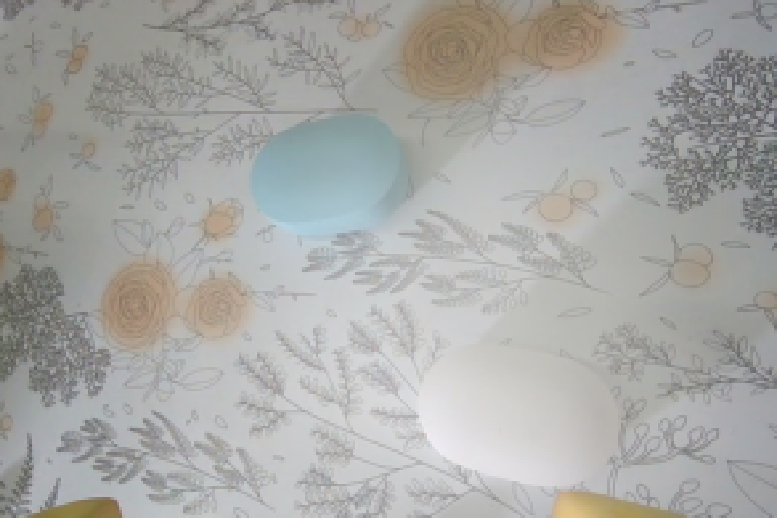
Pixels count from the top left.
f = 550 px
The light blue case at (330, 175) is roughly six centimetres across.
